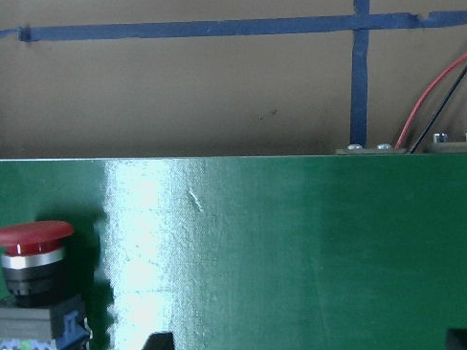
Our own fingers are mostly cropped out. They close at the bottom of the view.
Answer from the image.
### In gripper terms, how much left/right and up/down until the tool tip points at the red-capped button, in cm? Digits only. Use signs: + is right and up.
-13.5, 2.1

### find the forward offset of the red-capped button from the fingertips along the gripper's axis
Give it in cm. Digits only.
6.5

